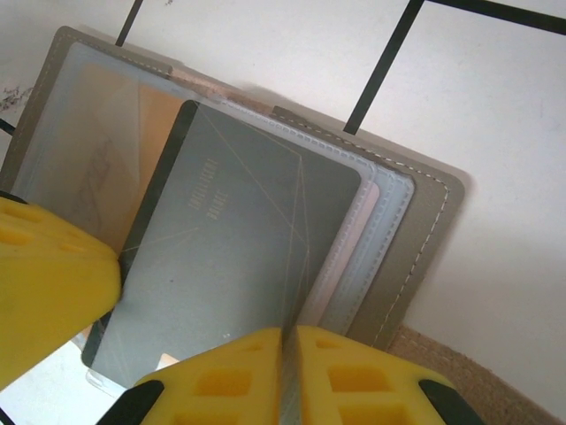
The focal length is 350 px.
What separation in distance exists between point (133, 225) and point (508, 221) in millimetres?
108

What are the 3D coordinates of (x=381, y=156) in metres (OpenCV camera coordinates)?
(0.028, -0.017, 0.098)

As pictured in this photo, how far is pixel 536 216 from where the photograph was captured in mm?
84

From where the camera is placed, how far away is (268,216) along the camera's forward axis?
0.098 meters

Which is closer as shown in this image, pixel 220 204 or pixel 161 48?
pixel 220 204

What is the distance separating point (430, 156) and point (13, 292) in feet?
0.340

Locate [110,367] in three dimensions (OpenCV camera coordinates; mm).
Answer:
(-55, 48, 111)

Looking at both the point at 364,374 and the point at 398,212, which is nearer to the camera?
the point at 364,374

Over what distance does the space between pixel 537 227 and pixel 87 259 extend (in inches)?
4.52

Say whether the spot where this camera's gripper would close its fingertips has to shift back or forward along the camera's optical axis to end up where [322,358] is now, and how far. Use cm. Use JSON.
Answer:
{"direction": "back", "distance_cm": 2.2}

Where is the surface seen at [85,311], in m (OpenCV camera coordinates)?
(-0.053, 0.026, 0.093)

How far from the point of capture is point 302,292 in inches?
3.72

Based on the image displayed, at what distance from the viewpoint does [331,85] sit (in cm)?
10.5

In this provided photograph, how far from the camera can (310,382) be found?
2.48 inches

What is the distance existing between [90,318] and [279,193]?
0.063m

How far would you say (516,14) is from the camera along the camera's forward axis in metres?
0.090

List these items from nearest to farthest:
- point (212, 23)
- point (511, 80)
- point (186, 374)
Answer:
point (186, 374) < point (511, 80) < point (212, 23)

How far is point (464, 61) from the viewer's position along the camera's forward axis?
0.305 feet

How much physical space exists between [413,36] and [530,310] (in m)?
0.078

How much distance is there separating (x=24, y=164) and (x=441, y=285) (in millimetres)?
151

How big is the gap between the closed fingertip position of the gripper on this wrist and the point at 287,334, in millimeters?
3

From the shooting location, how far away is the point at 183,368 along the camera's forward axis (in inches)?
2.68

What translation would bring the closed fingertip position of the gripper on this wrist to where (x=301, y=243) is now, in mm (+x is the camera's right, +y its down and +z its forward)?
(3, -27, 2)

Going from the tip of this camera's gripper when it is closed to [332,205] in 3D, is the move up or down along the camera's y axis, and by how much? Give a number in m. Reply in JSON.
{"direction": "up", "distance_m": 0.037}

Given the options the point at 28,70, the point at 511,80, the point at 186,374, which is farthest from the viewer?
the point at 28,70

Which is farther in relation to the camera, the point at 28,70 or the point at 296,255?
the point at 28,70

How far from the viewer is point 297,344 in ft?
0.273
